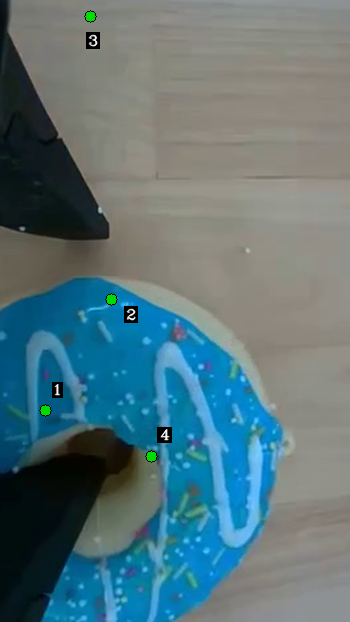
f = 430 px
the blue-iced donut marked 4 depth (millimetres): 91
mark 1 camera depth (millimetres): 89
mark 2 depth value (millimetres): 90
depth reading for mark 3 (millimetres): 104
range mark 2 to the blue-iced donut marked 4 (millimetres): 34
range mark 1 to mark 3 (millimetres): 96
